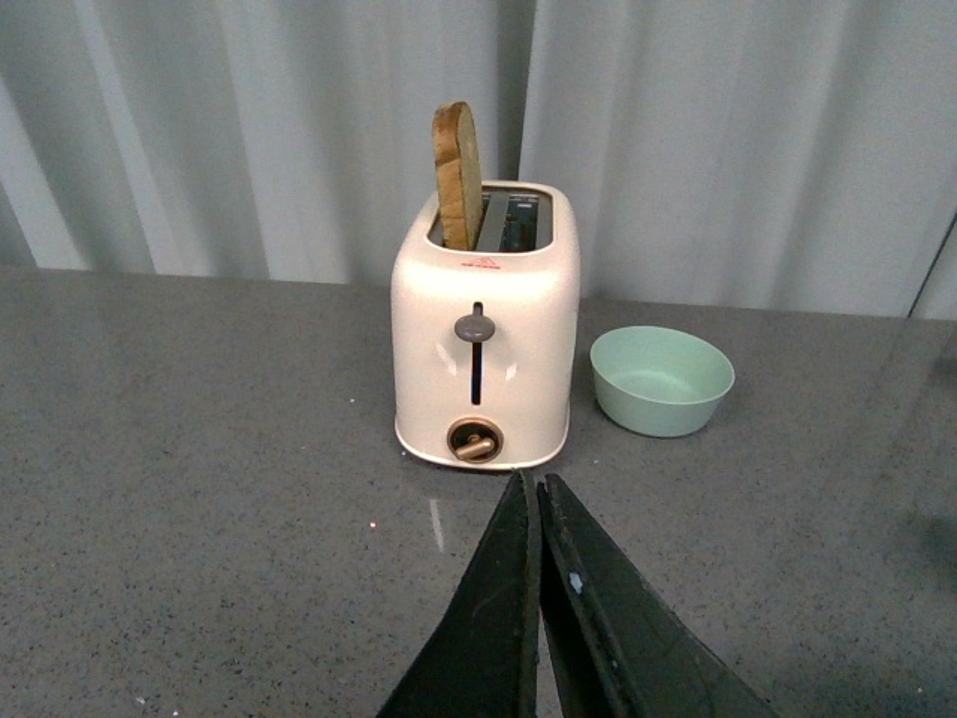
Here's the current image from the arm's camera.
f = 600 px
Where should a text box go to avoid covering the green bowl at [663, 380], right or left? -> left
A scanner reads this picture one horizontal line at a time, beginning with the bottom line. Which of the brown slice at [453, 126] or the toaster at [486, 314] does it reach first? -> the toaster
